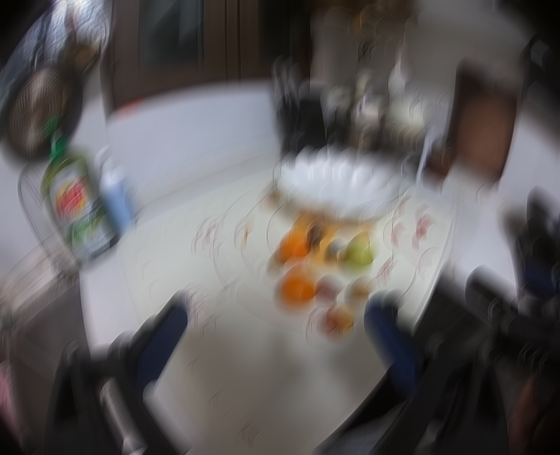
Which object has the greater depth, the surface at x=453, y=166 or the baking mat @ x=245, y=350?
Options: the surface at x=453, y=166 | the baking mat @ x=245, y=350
the surface at x=453, y=166
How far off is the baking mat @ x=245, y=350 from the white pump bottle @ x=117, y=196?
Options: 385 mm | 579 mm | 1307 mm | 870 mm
385 mm
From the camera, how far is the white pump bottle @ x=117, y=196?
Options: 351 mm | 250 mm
351 mm
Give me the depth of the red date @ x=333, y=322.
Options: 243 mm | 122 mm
243 mm
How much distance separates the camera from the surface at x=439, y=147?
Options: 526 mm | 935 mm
526 mm
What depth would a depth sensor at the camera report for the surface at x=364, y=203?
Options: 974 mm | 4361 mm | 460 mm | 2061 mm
460 mm
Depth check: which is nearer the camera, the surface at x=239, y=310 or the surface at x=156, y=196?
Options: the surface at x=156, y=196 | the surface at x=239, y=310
the surface at x=239, y=310
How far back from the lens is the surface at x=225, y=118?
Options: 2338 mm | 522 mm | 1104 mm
522 mm
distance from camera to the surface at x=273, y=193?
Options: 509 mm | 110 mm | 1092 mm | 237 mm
509 mm
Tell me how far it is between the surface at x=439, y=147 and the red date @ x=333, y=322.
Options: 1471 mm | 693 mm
693 mm
